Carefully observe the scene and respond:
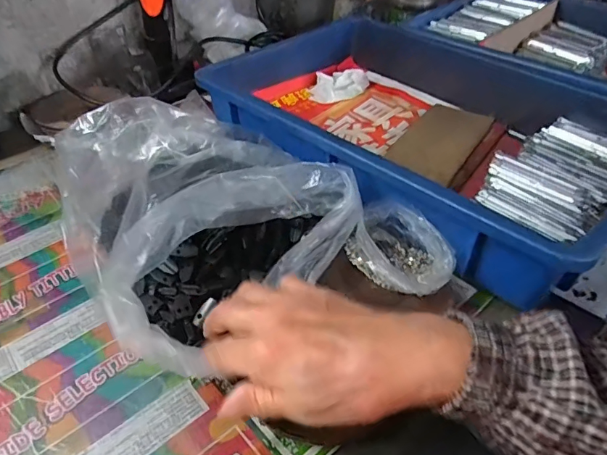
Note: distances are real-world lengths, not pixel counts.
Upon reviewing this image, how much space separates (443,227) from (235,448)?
22.2 centimetres

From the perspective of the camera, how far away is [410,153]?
521mm

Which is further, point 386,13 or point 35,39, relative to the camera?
point 386,13

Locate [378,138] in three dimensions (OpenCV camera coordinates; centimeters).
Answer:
(8.8, -10.7, 54.9)

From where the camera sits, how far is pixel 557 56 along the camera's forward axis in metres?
0.67

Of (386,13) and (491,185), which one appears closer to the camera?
(491,185)

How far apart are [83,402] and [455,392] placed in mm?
241

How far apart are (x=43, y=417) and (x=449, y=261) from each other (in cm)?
30.8

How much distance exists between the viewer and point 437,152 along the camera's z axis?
0.52 meters

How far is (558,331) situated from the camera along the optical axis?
0.773 ft

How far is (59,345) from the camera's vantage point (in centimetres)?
33.3

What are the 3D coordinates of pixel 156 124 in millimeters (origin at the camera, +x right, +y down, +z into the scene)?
(-146, -103, 446)

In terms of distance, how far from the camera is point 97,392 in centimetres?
31.0

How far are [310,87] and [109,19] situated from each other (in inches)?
11.06

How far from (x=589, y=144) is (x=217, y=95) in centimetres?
39.9

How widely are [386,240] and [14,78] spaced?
48.7cm

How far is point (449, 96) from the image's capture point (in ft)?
2.10

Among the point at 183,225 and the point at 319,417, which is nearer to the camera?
the point at 319,417

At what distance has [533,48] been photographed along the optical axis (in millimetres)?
692

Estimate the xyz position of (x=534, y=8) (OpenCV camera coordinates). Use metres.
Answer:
(0.350, -0.334, 0.716)

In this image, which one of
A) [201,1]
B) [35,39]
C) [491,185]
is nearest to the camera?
[491,185]

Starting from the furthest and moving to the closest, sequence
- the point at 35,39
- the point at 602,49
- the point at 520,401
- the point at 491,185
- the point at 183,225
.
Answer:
the point at 602,49 → the point at 35,39 → the point at 491,185 → the point at 183,225 → the point at 520,401

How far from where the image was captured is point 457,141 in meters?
0.54
